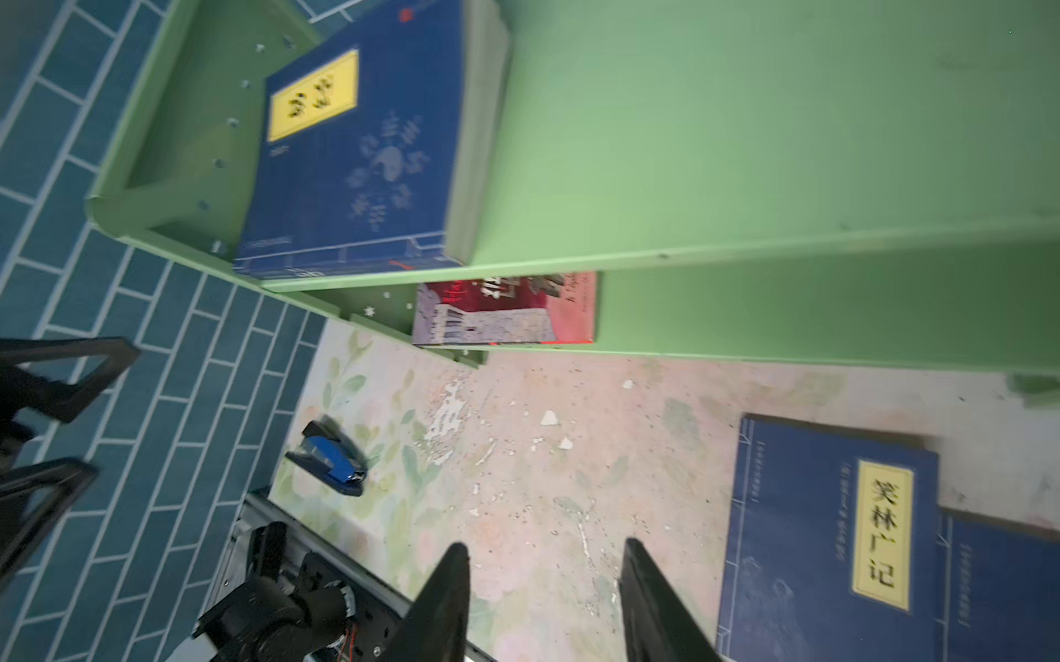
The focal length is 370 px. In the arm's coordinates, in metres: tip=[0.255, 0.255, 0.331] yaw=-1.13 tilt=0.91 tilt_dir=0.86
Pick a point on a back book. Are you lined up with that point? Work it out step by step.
Back book: pixel (830, 589)
Where the gripper would land, going straight down: (687, 505)
Error right in the image ≈ 0.100 m
Error up in the image ≈ -0.057 m
Image right, in the arm's axes = (cos(yaw), sin(yaw)) = (cos(-1.13), sin(-1.13)) = (0.427, -0.904)
Image up, in the arm's axes = (-sin(yaw), cos(yaw)) = (0.904, 0.427)
Move = error right × image right + error up × image up = 0.100 × (0.427, -0.904) + (-0.057) × (0.904, 0.427) = (-0.009, -0.115) m
New position = tip + move = (0.255, 0.255) + (-0.009, -0.115) = (0.246, 0.140) m
Length of the move = √((-0.009)² + (-0.115)²) = 0.115 m
Lined up (within 0.02 m)? 0.115 ≥ 0.02, so no
